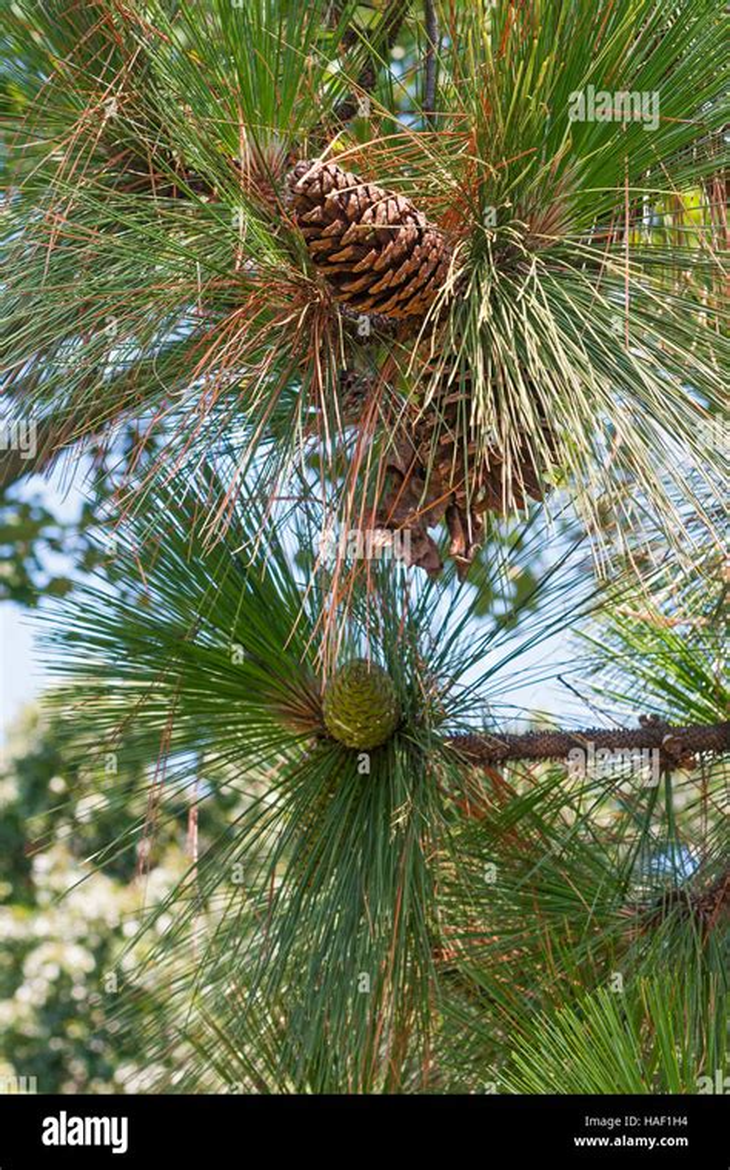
### Across, is the green pine cone seen at 361,705 bigger than 9 centimeters? Answer yes or no.
no

### the depth at the green pine cone seen at 361,705, in cm? No need to be exact.
about 121 centimeters

